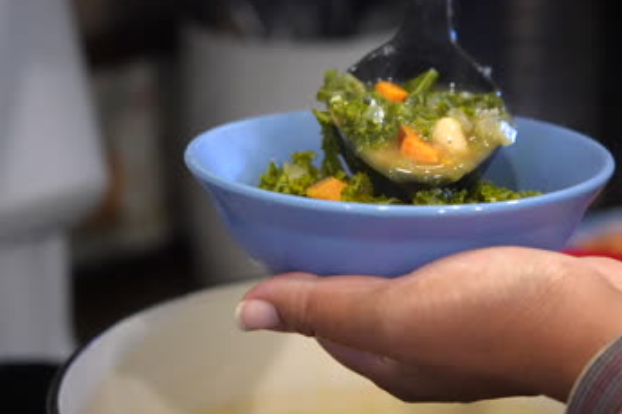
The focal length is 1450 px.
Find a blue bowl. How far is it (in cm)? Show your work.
Pixel: (392, 224)
Edge pixels: (211, 198), (601, 188)
Apparent size = √((601 − 211)² + (198 − 188)²) = 390 px
Physical size ≈ 13.8 cm
Depth = focal length × physical size / apparent size = 1450 × 13.8 / 390 = 51.3 cm
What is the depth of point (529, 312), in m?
0.506
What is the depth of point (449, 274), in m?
0.500
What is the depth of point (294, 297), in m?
0.512
